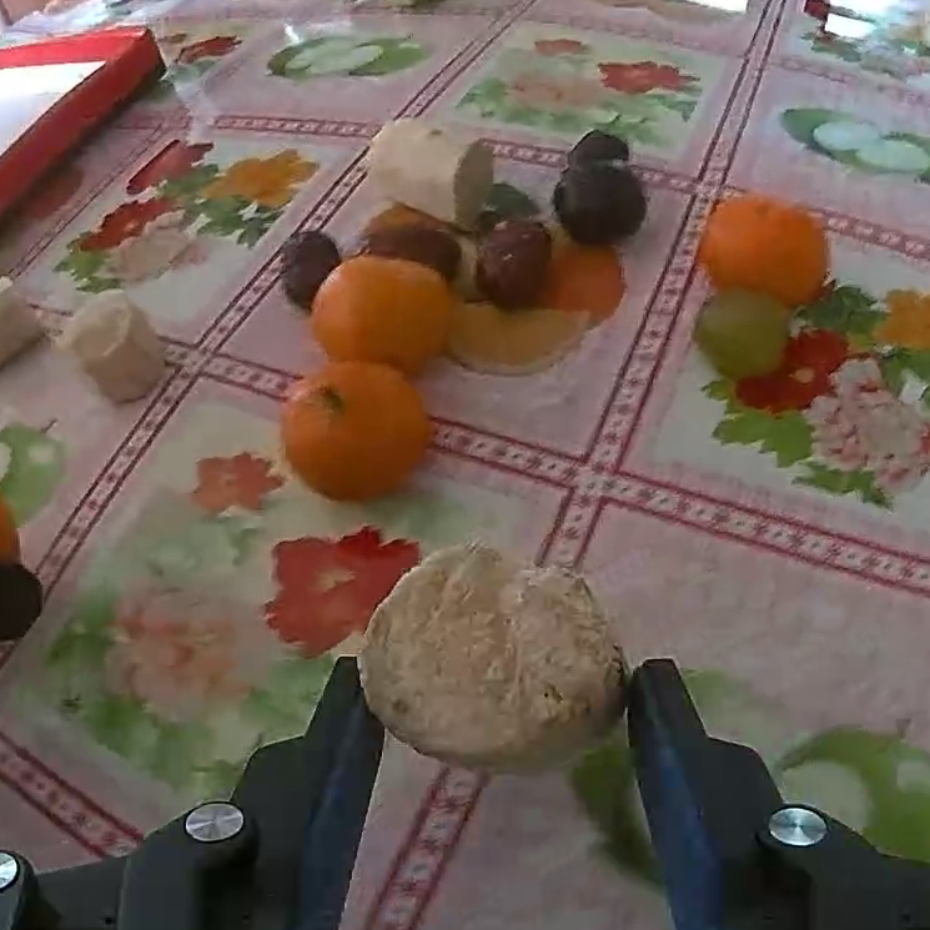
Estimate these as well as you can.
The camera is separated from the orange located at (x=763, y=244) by 7 in.
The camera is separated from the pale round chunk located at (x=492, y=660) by 4 in.
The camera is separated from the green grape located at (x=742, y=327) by 7 in.
